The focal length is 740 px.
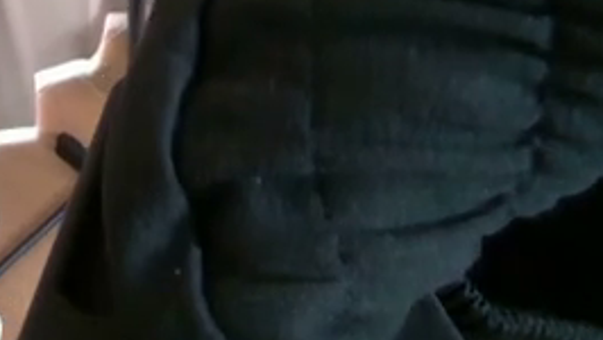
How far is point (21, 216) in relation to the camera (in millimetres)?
1324

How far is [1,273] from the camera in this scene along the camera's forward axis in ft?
4.152

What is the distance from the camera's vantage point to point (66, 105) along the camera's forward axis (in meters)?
1.452

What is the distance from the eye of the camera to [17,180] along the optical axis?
1359mm
